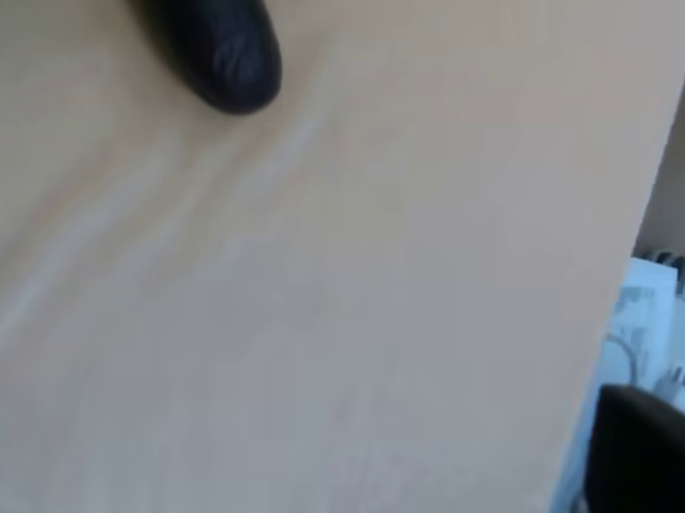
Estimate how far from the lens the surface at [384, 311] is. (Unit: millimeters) 358 millimeters or so.
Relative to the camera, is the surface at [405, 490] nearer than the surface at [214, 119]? no
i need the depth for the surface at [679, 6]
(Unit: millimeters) 387 millimeters from the camera.
